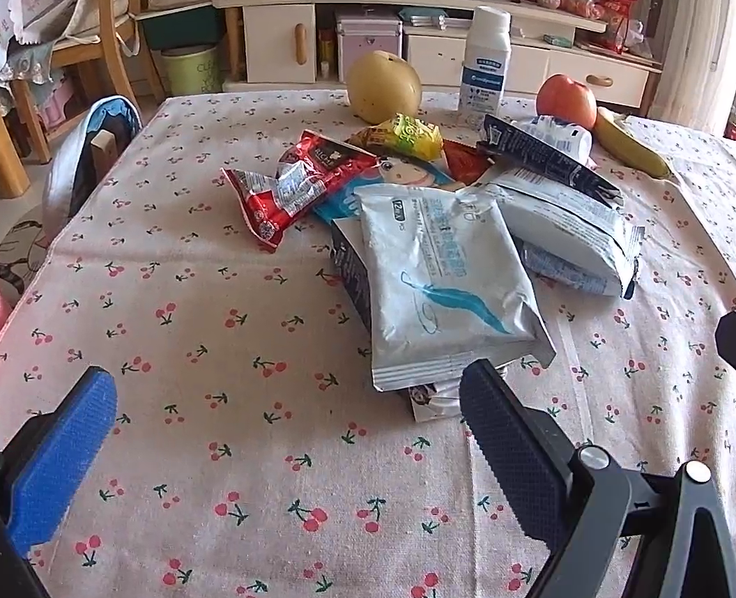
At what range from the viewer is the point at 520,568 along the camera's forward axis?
0.17 metres

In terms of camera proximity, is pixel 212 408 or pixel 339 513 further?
pixel 212 408

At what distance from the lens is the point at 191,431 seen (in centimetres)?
19.9

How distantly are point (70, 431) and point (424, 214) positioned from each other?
0.22 metres

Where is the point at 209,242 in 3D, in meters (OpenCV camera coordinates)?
(-0.114, -0.040, 0.293)

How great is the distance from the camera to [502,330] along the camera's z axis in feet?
0.63

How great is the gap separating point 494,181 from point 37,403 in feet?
1.13

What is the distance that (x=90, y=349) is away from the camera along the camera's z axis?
0.22 meters

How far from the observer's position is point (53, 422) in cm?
7.1

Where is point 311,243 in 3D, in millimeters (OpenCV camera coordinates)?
(-40, -39, 300)

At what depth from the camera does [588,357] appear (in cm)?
24.9

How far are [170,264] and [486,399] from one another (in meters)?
0.24

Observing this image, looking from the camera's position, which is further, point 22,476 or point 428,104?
point 428,104

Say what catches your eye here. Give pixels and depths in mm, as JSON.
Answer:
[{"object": "cherry-print table", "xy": [224, 421], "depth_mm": 206}]

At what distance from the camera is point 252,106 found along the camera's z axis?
0.46 meters

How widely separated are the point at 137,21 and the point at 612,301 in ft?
5.32

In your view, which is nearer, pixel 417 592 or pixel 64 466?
pixel 64 466

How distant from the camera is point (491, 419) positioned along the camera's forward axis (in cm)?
10.0
